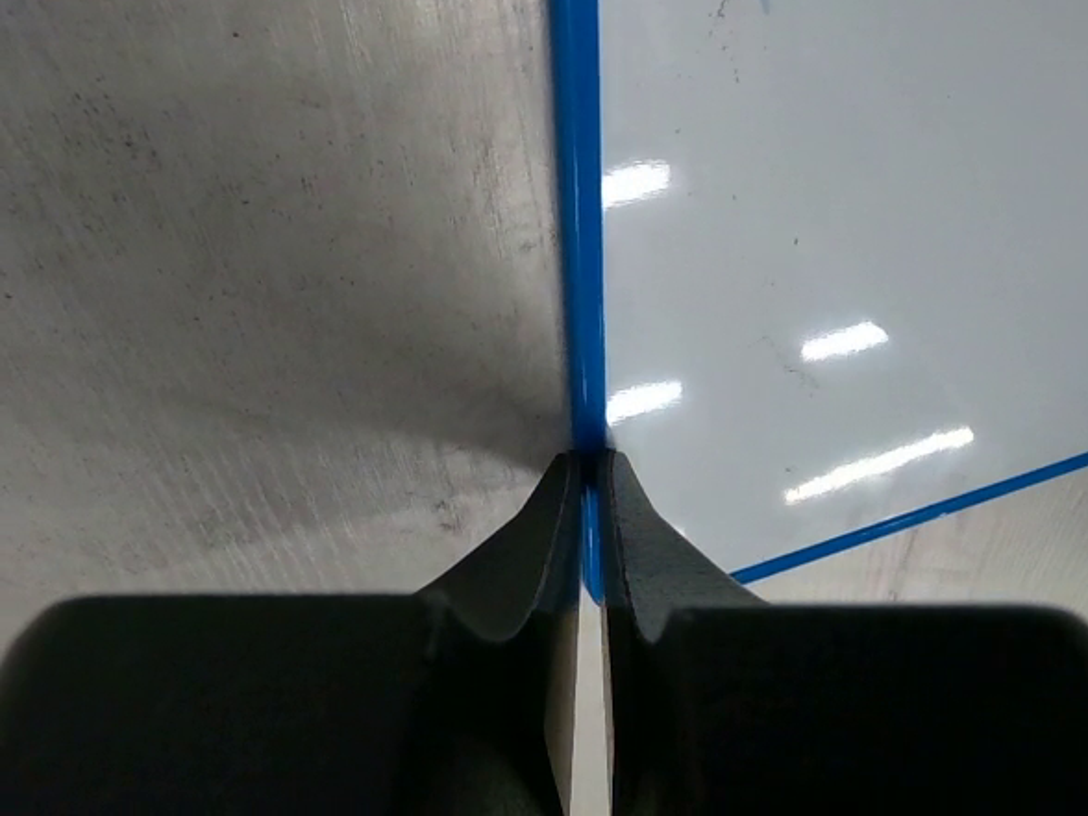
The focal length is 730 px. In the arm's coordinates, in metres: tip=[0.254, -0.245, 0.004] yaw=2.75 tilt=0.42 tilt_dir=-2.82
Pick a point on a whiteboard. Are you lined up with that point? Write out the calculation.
Whiteboard: at (894, 185)
Where the gripper would land: (588, 467)
Offset right in the picture ~ 0.055 m
Offset up in the picture ~ 0.055 m
Picture right, in the arm's axes = (cos(yaw), sin(yaw)) = (cos(2.75), sin(2.75)) = (-0.924, 0.382)
Picture up, in the arm's axes = (-sin(yaw), cos(yaw)) = (-0.382, -0.924)
Move = offset right * picture right + offset up * picture up = 0.055 * (-0.924, 0.382) + 0.055 * (-0.382, -0.924) = (-0.072, -0.030) m
New position = tip + move = (0.254, -0.245) + (-0.072, -0.030) = (0.182, -0.275) m
Length of the move = sqrt((-0.072)**2 + (-0.030)**2) = 0.078 m
Lined up (within 0.02 m)? 0.078 >= 0.02, so no
